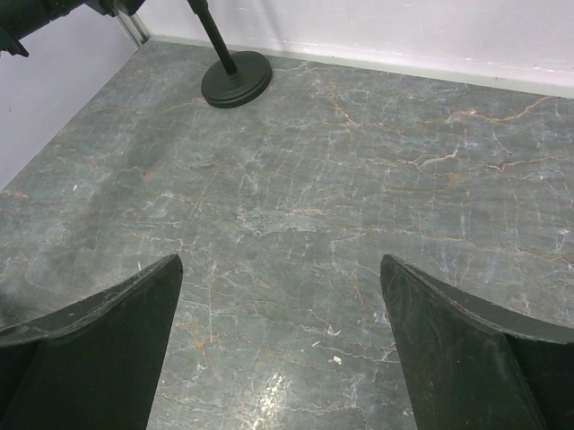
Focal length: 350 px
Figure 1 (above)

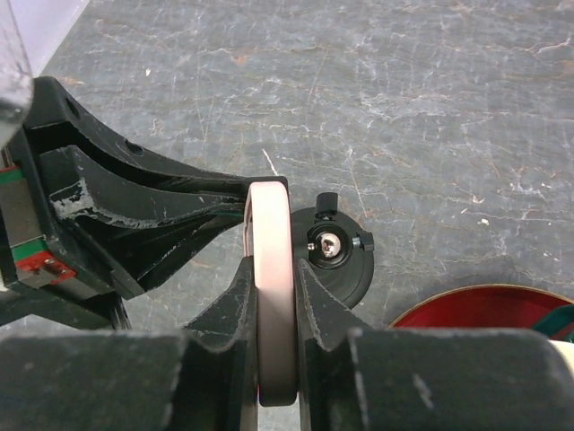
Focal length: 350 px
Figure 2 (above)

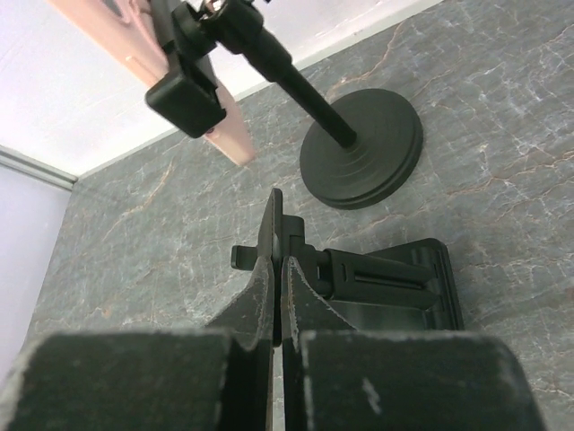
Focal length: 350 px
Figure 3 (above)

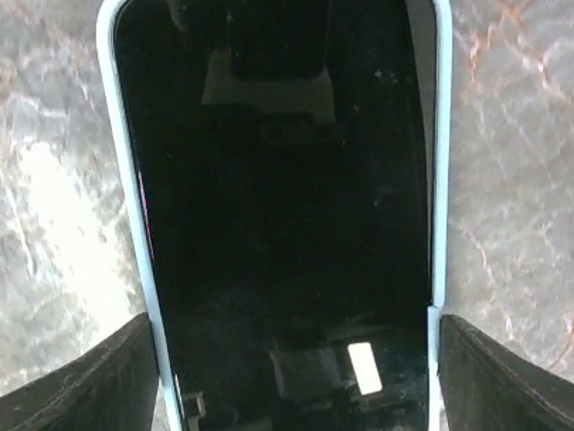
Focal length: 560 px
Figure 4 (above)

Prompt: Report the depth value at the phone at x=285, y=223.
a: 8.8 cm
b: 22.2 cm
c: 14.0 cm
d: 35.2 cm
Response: c

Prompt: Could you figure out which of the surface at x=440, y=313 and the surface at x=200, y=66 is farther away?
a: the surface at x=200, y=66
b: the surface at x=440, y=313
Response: b

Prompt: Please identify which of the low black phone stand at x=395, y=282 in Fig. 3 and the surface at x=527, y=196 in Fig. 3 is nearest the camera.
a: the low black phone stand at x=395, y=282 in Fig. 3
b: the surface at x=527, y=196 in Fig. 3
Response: a

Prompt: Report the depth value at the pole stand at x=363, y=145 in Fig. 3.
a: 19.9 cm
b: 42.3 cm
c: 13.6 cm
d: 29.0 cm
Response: d

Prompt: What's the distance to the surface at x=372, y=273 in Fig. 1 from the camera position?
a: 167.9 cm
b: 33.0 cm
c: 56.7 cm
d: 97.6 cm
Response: b

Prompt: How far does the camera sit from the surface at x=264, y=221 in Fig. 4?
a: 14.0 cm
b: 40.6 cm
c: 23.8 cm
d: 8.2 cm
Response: a

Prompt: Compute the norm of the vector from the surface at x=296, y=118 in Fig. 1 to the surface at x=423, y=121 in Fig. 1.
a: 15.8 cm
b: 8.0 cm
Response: a

